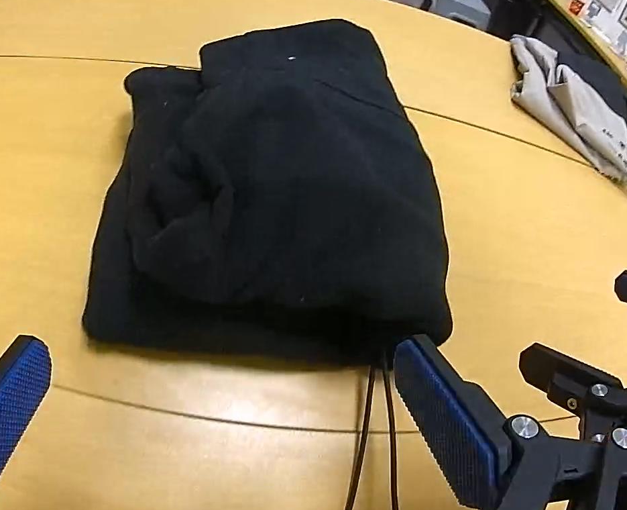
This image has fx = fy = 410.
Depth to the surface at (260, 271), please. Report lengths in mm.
276 millimeters
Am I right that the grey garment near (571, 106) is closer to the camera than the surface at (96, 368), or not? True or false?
False
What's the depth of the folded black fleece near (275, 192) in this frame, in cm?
27.5 centimeters
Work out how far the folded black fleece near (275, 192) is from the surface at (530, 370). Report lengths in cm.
19.1 centimeters
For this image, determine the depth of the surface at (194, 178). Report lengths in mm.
283 millimeters
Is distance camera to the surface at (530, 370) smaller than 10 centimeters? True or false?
False
